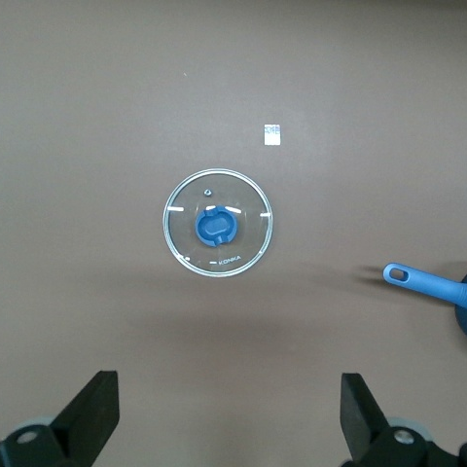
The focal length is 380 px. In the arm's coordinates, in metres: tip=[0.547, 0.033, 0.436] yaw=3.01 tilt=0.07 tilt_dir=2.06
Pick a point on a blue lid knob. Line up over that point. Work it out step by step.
Blue lid knob: pixel (216, 223)
Going straight down, the gripper lands at: (237, 236)
Error right in the image ≈ -0.029 m
Error up in the image ≈ 0.027 m
Image right, in the arm's axes = (cos(yaw), sin(yaw)) = (cos(3.01), sin(3.01)) = (-0.991, 0.131)
Image up, in the arm's axes = (-sin(yaw), cos(yaw)) = (-0.131, -0.991)
Move = error right * image right + error up * image up = -0.029 * (-0.991, 0.131) + 0.027 * (-0.131, -0.991) = (0.025, -0.031) m
Target = tip + move = (0.547, 0.033) + (0.025, -0.031) = (0.572, 0.002) m
Length of the move = sqrt(0.025^2 + (-0.031)^2) = 0.040 m
Lined up before moving (within 0.02 m)? 0.040 >= 0.02, so no
